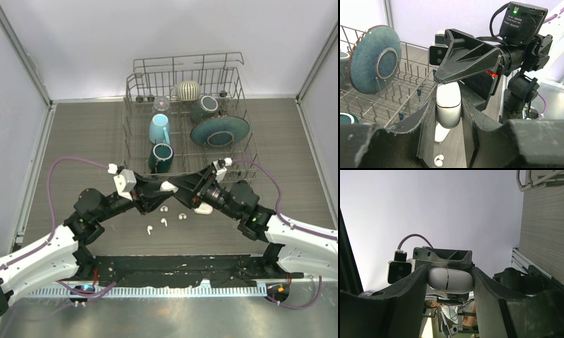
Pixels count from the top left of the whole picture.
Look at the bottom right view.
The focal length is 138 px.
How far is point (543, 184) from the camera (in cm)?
19.3
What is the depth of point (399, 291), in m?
0.08
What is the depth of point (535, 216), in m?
0.48
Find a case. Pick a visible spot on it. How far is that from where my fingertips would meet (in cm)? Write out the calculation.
Where the fingertips would meet: at (450, 270), depth ≈ 14.9 cm
Case: at (450, 280), depth ≈ 12.4 cm
Forward = object depth - fingertip depth = 12.4 - 14.9 = -2.5 cm
Right of the fingertips ≈ 0.1 cm
Down from the fingertips ≈ 0.6 cm
Straight-line distance = sqrt(forward^2 + right^2 + down^2) = sqrt((-2.5)^2 + 0.1^2 + 0.6^2) = 2.6 cm
